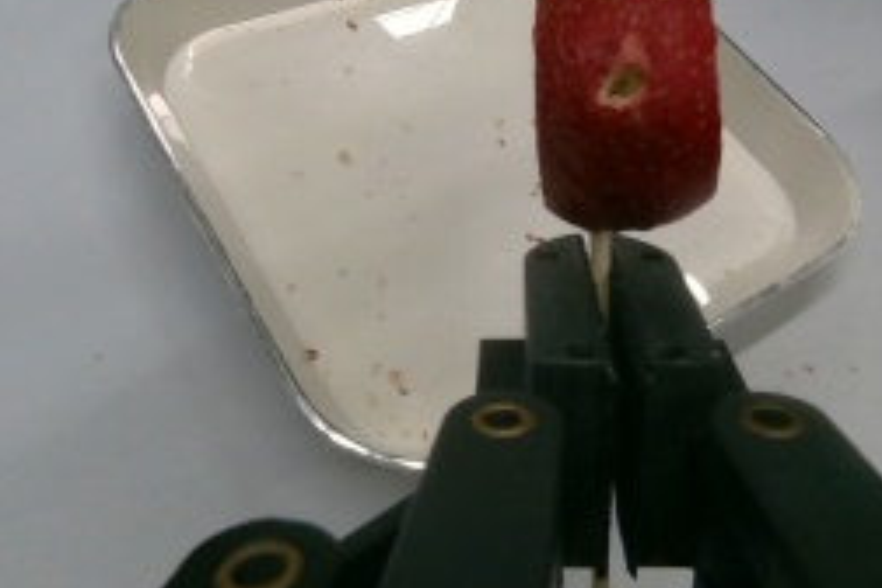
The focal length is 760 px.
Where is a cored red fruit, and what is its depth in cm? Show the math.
Location: (624, 26)
Opposite edges: (537, 96), (719, 96)
Size in pixels = 719 - 537 = 182 px
Real size ~ 1.9 cm
Depth = focal length * real size / size in pixels = 760 * 1.9 / 182 = 7.9 cm
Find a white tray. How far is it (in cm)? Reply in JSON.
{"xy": [320, 54], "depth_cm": 20.7}
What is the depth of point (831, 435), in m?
0.066
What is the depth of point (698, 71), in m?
0.076
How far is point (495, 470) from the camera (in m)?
0.063
